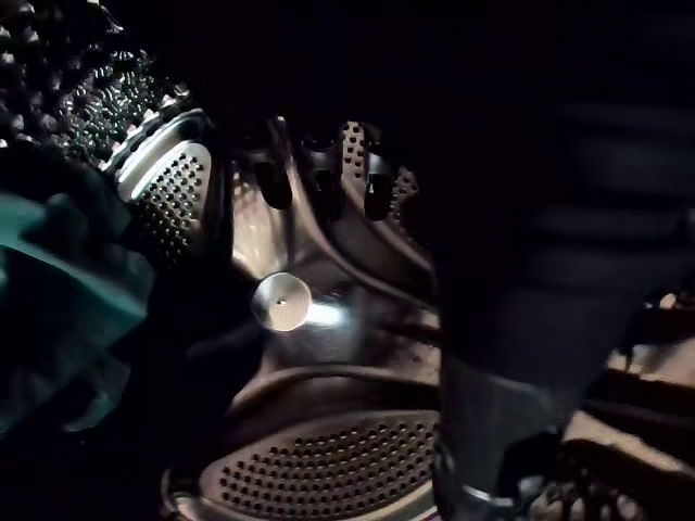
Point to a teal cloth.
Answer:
(65,294)

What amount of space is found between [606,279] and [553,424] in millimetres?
38

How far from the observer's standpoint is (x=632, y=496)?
4.41 inches

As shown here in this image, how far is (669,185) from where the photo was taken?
61 mm

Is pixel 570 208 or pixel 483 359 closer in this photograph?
pixel 570 208

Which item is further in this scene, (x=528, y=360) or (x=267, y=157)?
(x=267, y=157)

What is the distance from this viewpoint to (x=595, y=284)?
2.76 inches

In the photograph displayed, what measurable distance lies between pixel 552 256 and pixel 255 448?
16.45 inches

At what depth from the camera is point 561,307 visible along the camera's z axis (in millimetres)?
74

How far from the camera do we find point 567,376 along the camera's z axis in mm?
81

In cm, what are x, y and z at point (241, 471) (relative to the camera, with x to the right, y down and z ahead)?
(-13.5, 23.3, 38.5)

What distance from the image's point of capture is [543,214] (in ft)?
0.221

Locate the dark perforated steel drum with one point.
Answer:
(327, 478)

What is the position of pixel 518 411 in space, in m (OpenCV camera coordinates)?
(0.043, 0.037, 0.087)

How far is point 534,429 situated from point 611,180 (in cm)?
6.5

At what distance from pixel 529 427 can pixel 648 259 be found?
5.1cm

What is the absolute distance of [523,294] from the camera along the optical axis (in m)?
0.075

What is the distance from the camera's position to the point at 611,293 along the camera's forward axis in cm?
7.1

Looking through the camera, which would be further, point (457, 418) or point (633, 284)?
point (457, 418)
